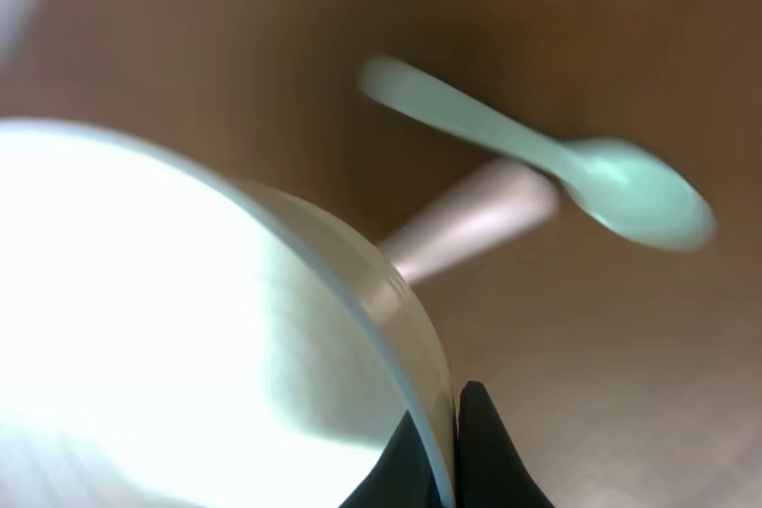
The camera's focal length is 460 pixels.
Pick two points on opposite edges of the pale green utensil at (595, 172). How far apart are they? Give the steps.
True size ~ 17.7 cm
Edges: (385, 56), (710, 235)
Apparent size = sqrt((710 - 385)**2 + (235 - 56)**2) = 371 px
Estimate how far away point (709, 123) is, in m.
0.19
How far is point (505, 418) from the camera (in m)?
0.22
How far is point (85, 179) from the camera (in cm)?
11.2
